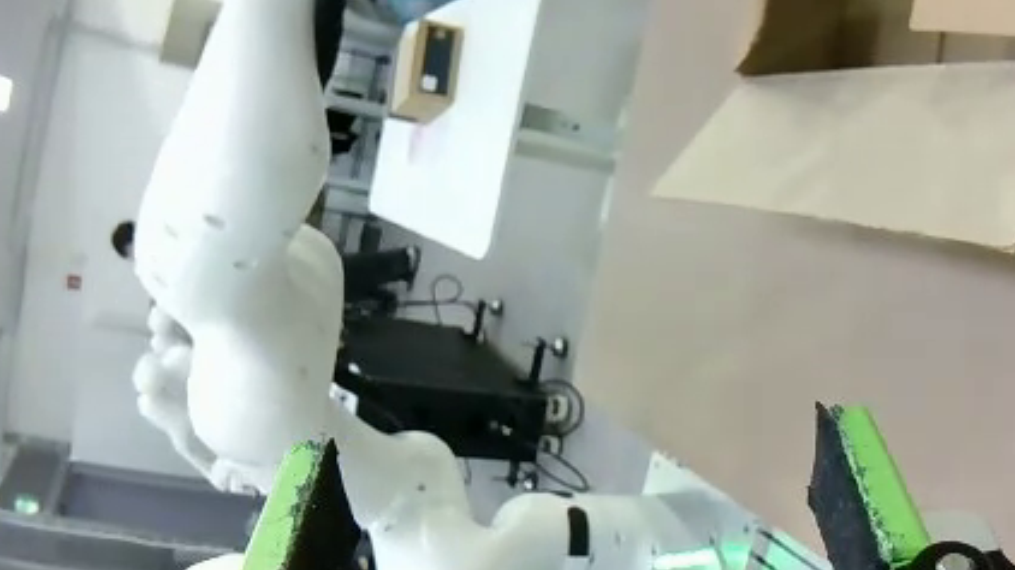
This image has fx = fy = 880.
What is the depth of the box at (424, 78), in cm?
210.9
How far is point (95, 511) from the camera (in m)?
4.916
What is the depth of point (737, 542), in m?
0.908
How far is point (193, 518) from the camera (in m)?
5.292
